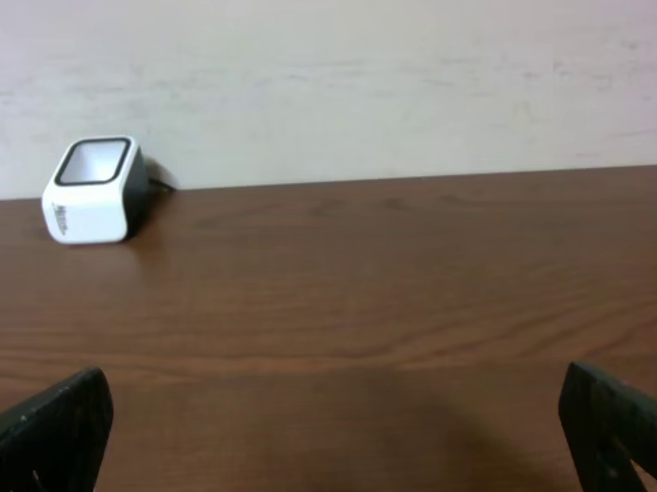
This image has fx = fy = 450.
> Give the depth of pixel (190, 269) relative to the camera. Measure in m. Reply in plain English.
Relative to the camera, pixel (190, 269) sits at a depth of 0.429 meters.
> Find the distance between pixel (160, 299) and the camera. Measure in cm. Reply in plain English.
Pixel (160, 299) lies at roughly 39.1 centimeters from the camera.
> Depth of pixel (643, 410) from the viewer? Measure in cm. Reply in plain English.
The range from the camera to pixel (643, 410) is 7.0 centimeters.
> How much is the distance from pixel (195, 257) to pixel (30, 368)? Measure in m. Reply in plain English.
Pixel (195, 257) and pixel (30, 368) are 0.168 meters apart.
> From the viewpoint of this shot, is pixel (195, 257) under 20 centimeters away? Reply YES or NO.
NO
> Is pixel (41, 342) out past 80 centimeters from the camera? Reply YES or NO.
NO
